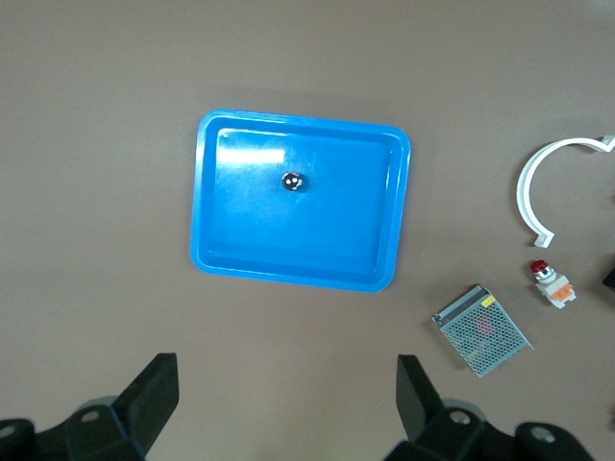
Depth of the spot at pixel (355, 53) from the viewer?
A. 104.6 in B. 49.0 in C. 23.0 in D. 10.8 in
C
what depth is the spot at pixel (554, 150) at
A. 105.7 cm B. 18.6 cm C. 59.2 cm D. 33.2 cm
C
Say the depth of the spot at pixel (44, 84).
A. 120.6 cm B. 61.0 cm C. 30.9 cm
B
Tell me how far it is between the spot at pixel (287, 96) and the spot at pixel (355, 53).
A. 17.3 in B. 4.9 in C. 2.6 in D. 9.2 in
B
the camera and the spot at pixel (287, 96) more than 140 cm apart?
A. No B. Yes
A
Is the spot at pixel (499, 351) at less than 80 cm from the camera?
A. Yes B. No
A
